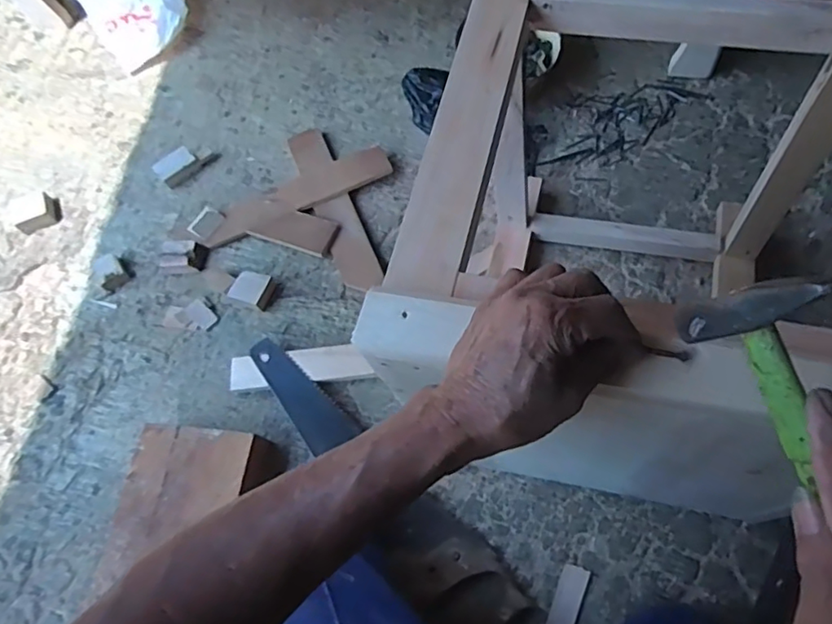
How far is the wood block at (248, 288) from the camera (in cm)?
91.5
